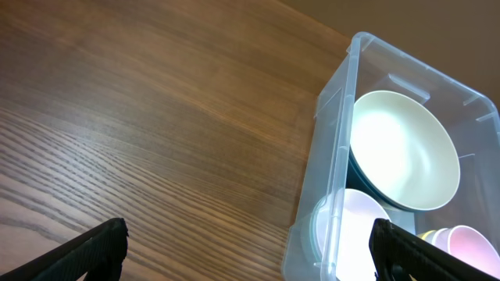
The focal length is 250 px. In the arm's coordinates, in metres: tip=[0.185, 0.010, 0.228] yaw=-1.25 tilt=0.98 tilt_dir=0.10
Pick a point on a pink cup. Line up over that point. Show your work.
Pink cup: pixel (458, 240)
Spot straight below the gripper: (187, 260)
Gap right in the image ~ 0.286 m
Gap up in the image ~ 0.020 m
Image right, in the arm's axes = (cos(yaw), sin(yaw)) = (cos(-1.25), sin(-1.25)) = (0.315, -0.949)
Image up, in the arm's axes = (-sin(yaw), cos(yaw)) = (0.949, 0.315)
Move = gap right * image right + gap up * image up = 0.286 * (0.315, -0.949) + 0.020 * (0.949, 0.315) = (0.109, -0.265) m
Target = tip + move = (0.185, 0.010) + (0.109, -0.265) = (0.294, -0.255) m
Distance to move = sqrt(0.109**2 + (-0.265)**2) = 0.287 m
Already lined up (within 0.02 m)? 0.287 >= 0.02, so no
